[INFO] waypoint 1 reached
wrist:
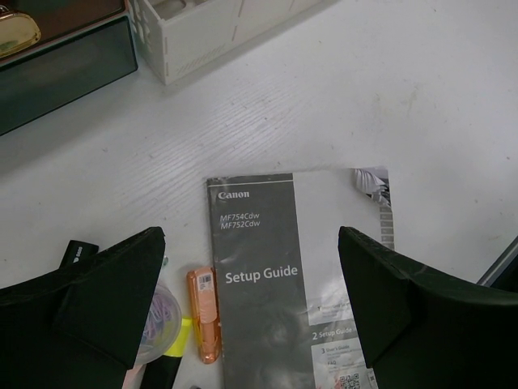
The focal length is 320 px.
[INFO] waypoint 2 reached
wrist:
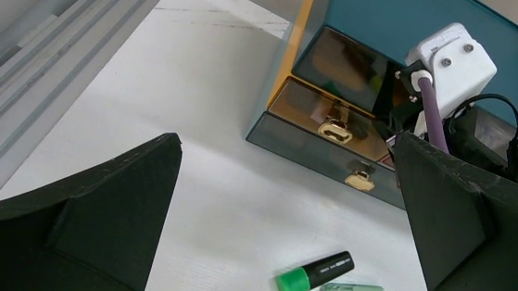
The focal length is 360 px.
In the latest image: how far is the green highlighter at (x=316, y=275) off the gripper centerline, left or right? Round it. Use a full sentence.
The side offset from the fingertips to the green highlighter at (x=316, y=275) works out to 1 inch right.

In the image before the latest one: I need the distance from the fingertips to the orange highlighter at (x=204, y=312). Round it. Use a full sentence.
The orange highlighter at (x=204, y=312) lies roughly 6 inches from the fingertips.

